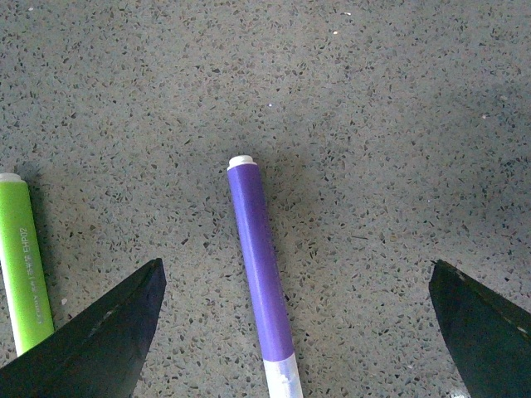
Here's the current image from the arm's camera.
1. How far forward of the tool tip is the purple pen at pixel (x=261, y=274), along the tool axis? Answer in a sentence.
The purple pen at pixel (x=261, y=274) lies ahead of the gripper tips, along the gripper axis, by 1.5in.
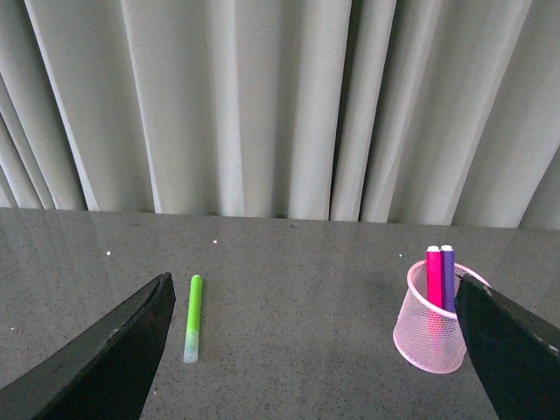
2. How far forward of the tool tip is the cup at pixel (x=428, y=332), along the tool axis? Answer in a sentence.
The cup at pixel (x=428, y=332) lies ahead of the gripper tips, along the gripper axis, by 7.1in.
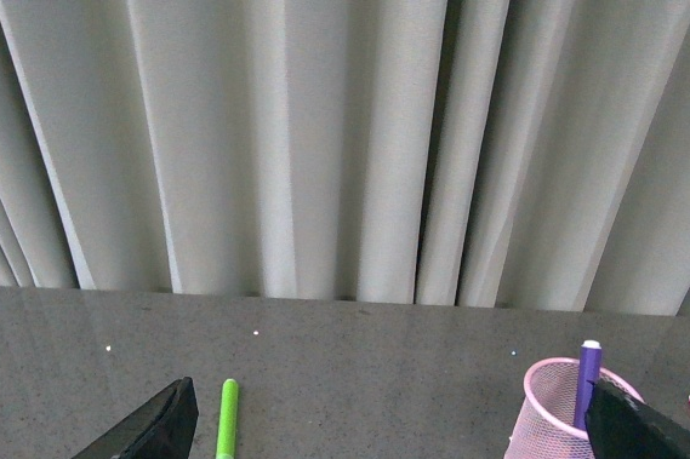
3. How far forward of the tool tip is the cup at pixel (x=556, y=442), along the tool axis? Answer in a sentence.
The cup at pixel (x=556, y=442) lies ahead of the gripper tips, along the gripper axis, by 7.1in.
